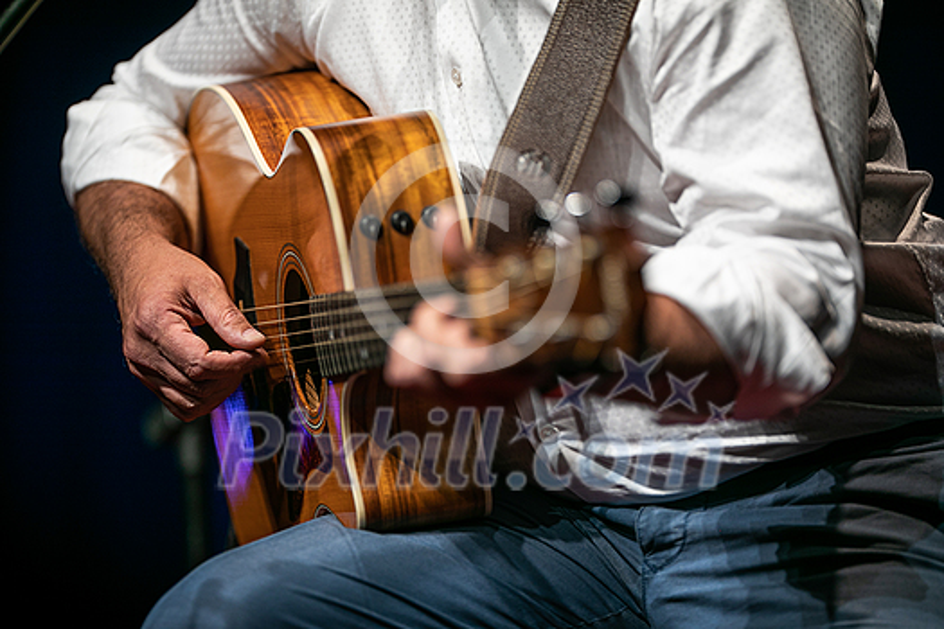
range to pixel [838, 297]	46.9 cm
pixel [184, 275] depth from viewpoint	72.5 cm
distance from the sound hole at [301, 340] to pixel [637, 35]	32.8 cm
